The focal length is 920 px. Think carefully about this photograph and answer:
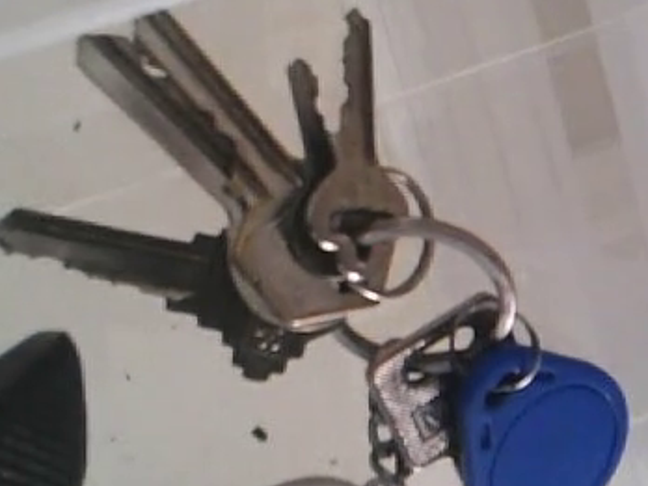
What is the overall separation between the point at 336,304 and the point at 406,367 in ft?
0.056

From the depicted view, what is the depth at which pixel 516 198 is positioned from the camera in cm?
31.2

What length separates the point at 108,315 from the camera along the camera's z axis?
0.284 m

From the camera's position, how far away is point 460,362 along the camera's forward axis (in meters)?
0.140

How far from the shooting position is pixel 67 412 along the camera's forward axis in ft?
0.381

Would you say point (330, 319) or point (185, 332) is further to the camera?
point (185, 332)

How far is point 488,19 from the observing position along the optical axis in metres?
0.293

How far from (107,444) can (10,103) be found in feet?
0.347

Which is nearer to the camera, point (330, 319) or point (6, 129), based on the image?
point (330, 319)

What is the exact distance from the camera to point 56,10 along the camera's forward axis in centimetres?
26.0

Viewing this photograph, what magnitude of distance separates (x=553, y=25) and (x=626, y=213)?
77mm

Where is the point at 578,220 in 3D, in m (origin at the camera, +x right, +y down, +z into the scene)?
(0.091, -0.008, 0.323)

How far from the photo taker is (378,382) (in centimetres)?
14.2

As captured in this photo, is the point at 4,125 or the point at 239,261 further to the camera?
the point at 4,125

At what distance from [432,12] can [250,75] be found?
0.203 feet

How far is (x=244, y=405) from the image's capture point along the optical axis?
303 mm

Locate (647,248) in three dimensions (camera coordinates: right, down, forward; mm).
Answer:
(120, 2, 335)

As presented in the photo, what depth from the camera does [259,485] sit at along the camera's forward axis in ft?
1.021

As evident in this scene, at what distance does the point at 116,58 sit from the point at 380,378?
6.1 centimetres

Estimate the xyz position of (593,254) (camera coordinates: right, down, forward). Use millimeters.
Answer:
(98, 4, 329)

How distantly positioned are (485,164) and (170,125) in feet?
0.633
